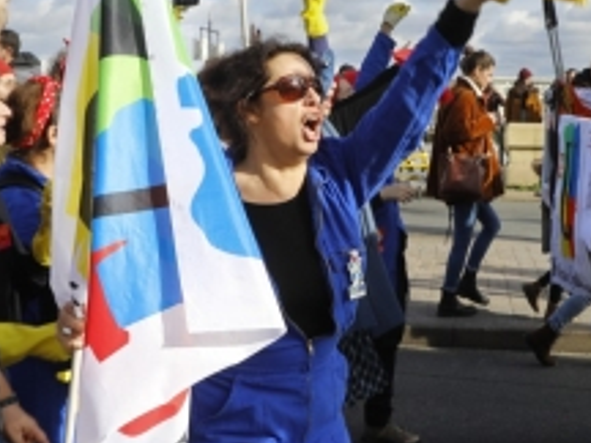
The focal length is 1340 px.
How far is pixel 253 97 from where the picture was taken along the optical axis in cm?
311

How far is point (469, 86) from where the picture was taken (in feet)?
32.5

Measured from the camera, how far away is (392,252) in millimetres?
6893

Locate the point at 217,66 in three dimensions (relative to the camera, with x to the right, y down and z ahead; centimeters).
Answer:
(-19, -38, 329)

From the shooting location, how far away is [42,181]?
4.52 m

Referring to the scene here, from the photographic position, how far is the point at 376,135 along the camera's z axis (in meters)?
3.17

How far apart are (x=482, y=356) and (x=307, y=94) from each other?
19.6ft

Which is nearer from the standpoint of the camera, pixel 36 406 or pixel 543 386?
pixel 36 406

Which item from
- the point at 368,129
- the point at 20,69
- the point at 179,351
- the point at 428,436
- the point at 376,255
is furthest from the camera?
the point at 20,69

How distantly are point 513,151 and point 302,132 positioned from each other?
16.9 m

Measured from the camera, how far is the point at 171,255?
2720mm

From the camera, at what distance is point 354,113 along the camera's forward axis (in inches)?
175

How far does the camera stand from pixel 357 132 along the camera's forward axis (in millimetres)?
3233

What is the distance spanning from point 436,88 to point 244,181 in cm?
50

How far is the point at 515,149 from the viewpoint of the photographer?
1951cm

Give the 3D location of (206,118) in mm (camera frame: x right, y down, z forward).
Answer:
(-182, -212, 2774)

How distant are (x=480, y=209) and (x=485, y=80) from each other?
1.45 meters

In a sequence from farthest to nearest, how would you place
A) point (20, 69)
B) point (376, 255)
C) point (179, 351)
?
point (20, 69) → point (376, 255) → point (179, 351)

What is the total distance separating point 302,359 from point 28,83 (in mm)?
2163

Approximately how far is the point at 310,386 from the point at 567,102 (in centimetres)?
638

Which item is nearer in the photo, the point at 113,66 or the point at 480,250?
the point at 113,66

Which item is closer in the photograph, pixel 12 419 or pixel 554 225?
pixel 12 419

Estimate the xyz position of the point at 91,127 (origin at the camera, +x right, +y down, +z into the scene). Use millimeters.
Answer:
(-420, -196, 2796)
